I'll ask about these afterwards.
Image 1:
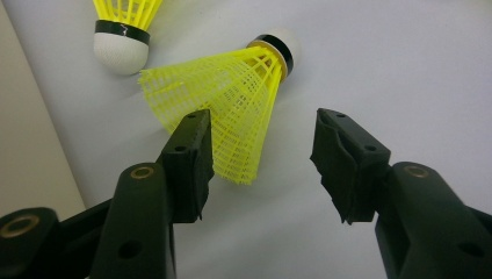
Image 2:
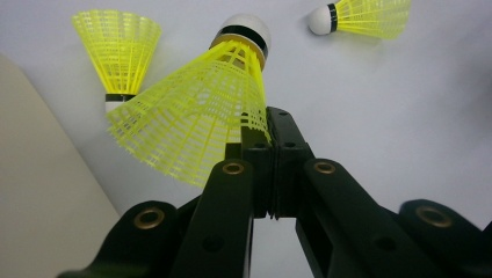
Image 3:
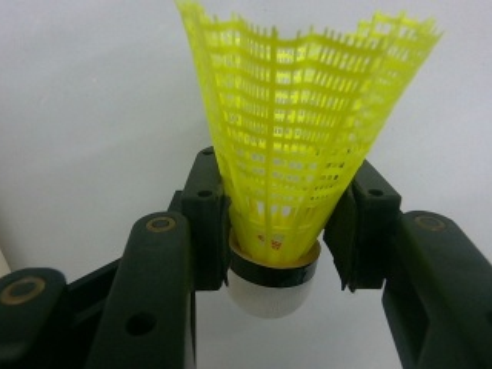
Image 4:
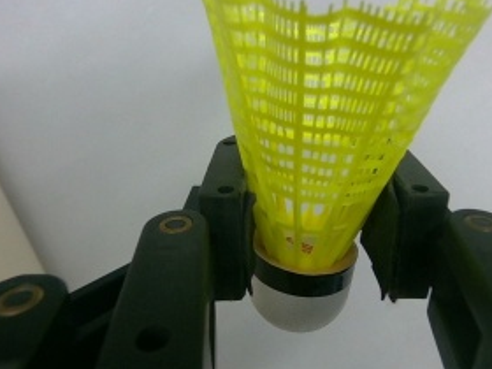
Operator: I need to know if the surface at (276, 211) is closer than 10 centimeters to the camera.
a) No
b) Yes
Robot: b)
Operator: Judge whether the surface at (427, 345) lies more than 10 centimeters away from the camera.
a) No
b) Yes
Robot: b)
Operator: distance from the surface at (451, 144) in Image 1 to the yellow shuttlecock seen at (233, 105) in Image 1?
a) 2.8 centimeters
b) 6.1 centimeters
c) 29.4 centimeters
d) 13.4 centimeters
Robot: d)
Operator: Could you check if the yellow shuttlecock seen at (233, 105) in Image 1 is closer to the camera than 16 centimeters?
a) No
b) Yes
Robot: b)
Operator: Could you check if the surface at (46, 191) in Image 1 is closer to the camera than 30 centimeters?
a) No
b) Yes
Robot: b)
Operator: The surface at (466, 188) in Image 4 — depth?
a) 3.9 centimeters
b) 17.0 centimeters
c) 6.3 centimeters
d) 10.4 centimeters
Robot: b)
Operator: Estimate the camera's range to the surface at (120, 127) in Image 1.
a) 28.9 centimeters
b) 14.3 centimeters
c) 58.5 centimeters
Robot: b)
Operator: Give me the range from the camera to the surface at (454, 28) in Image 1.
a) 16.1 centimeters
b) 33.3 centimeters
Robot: a)
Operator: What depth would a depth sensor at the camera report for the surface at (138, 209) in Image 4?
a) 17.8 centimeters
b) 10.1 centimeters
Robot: a)
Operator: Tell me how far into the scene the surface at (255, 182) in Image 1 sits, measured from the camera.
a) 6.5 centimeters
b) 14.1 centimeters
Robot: b)
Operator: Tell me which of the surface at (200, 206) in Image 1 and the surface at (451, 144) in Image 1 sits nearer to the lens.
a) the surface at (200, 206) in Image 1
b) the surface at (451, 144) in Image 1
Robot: a)
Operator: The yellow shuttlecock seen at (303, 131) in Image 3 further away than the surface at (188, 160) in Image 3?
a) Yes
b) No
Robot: b)
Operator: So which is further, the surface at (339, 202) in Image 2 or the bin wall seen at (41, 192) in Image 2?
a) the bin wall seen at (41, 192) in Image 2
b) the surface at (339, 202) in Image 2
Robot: a)
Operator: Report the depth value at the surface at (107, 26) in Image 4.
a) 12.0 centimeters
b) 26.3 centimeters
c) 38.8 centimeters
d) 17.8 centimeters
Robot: d)
